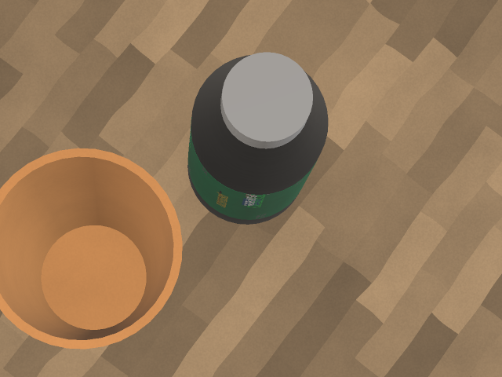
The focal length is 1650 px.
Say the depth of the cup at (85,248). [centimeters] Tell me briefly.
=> The cup at (85,248) sits 66.6 cm from the camera.
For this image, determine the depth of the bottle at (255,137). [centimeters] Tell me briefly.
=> The bottle at (255,137) sits 54.0 cm from the camera.
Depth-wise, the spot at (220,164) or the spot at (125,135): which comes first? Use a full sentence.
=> Comparing how far the spot at (220,164) and the spot at (125,135) are from the camera, the nearer is the spot at (220,164).
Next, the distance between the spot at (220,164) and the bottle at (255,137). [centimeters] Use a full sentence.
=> The estimated distance from the bottle at (255,137) to the spot at (220,164) is 3.8 cm.
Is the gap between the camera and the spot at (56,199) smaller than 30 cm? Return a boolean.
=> false
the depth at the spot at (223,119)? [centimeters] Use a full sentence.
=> Relative to the camera, the spot at (223,119) sits at a depth of 55.2 cm.
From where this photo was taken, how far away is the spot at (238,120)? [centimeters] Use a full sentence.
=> The distance from the camera to the spot at (238,120) is 54.1 cm.
